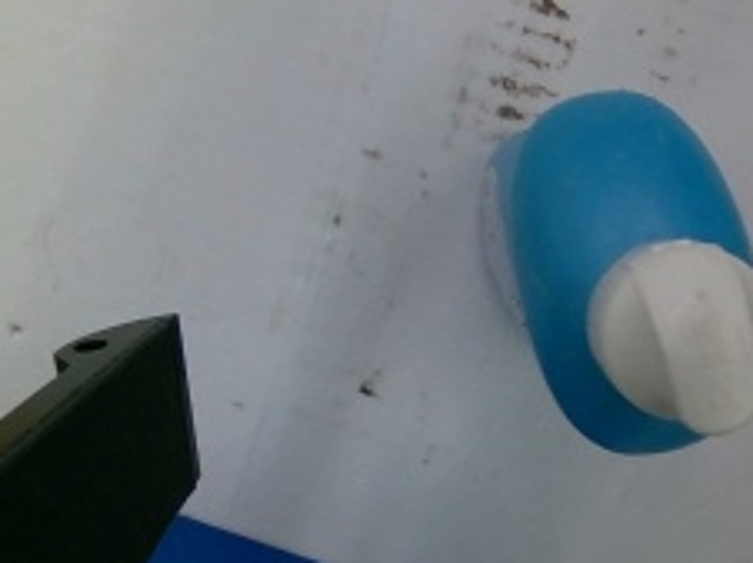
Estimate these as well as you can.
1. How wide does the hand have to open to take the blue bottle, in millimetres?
roughly 50 mm
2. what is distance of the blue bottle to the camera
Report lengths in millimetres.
roughly 134 mm
